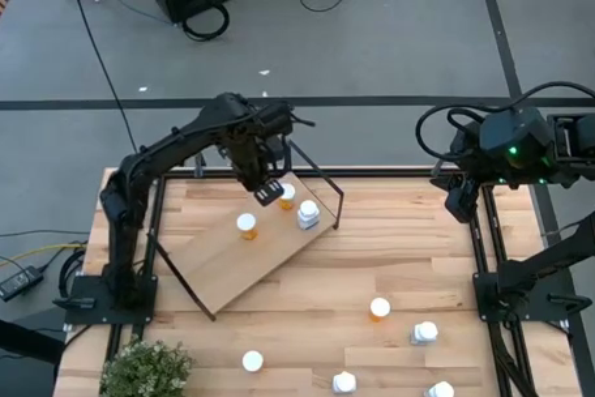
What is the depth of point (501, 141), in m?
0.52
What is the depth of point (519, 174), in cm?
57.7
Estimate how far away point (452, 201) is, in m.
0.62
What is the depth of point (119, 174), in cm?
72.0
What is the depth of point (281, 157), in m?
0.87
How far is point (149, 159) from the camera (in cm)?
68.7
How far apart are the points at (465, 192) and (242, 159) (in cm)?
41.5
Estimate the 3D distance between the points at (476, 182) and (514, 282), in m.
0.35
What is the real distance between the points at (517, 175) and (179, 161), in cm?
53.3
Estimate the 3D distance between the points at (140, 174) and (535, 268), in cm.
76.9
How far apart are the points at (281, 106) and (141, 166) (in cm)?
27.1
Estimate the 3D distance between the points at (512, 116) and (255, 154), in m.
0.46
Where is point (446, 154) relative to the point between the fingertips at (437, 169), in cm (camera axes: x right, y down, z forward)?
1.3, -2.3, -1.0
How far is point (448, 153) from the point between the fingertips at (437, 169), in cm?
3.1
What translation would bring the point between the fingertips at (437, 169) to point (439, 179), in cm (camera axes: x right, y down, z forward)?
-0.8, 2.3, -3.4
